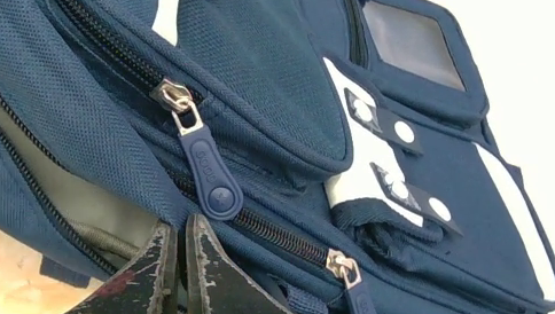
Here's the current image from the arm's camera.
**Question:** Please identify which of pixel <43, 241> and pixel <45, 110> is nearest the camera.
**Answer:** pixel <45, 110>

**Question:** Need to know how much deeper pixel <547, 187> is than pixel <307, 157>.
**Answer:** 29.1 centimetres

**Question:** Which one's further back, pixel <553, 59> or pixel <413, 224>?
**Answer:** pixel <553, 59>

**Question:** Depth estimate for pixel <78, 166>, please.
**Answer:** 13.1 centimetres

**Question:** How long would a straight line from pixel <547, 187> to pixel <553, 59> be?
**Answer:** 18.7 centimetres

